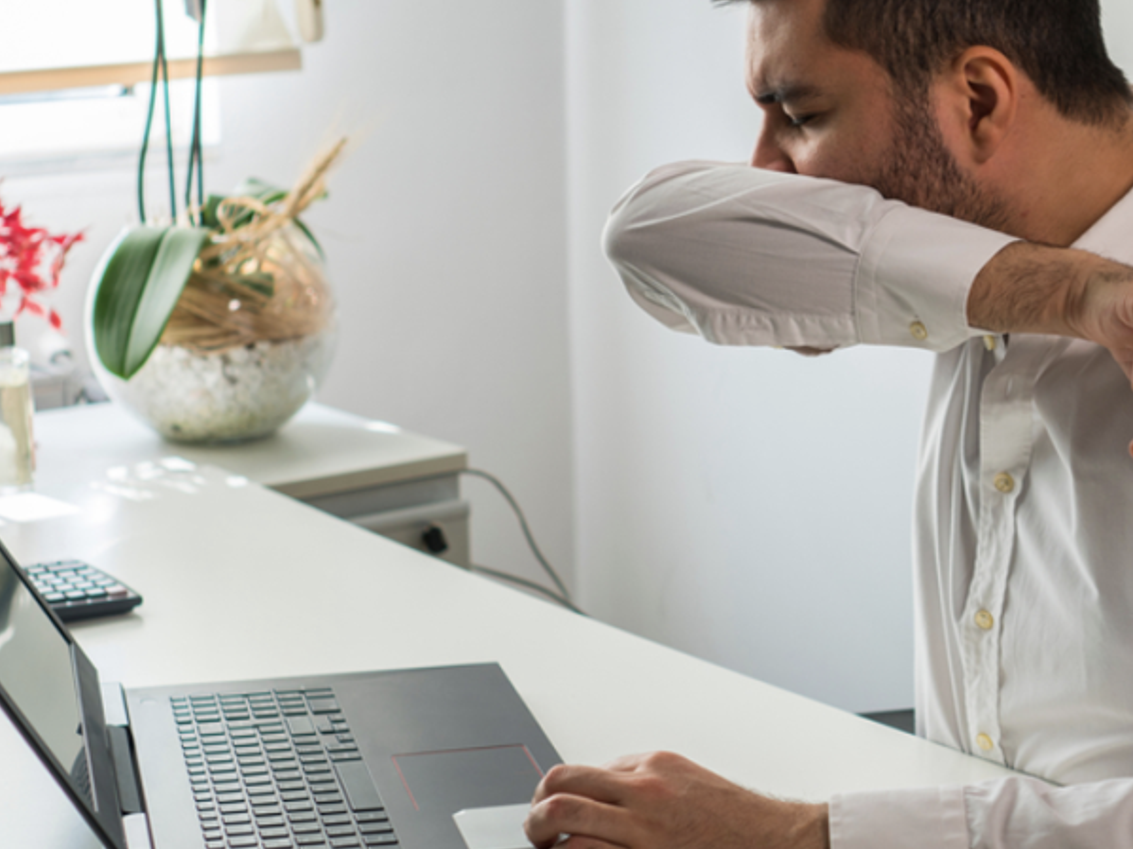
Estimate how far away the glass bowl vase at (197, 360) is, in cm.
190.5
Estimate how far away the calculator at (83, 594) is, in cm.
133.1
